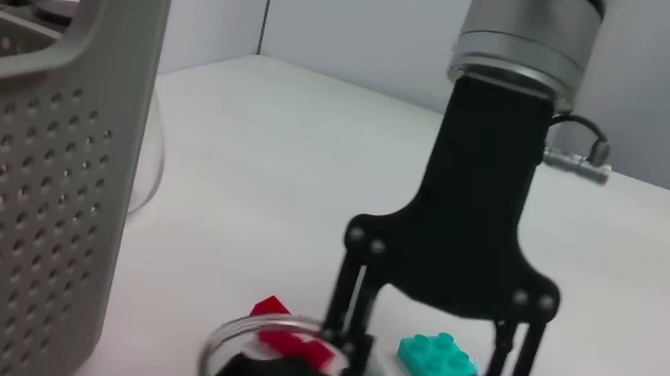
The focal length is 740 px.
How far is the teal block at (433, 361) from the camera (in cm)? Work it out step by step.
True span: about 3.5 cm
Opposite edges: (405, 364), (469, 358)
Span in the image = sqrt((469 - 405)^2 + (364 - 358)^2) = 64 px
Distance = focal length * true span / span in the image = 740 * 3.5 / 64 = 40.5 cm
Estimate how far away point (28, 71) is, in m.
0.221
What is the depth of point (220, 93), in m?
0.785
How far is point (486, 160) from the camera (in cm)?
27.4
